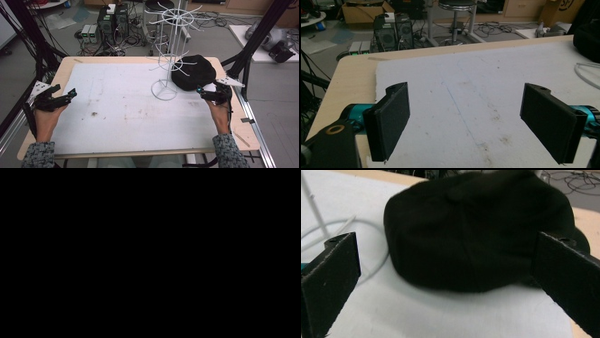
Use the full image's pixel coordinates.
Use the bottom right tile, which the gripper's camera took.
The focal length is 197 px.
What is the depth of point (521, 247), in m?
0.20
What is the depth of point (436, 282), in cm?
20.9
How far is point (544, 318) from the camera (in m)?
0.20
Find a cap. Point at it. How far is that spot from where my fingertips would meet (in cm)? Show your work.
Where the fingertips would meet: at (439, 244), depth ≈ 11.2 cm
Cap: at (478, 229), depth ≈ 20.9 cm
Forward = object depth - fingertip depth = 20.9 - 11.2 = 9.7 cm
Right of the fingertips ≈ 4.9 cm
Down from the fingertips ≈ -1.1 cm
Straight-line distance = sqrt(forward^2 + right^2 + down^2) = sqrt(9.7^2 + 4.9^2 + (-1.1)^2) = 10.9 cm
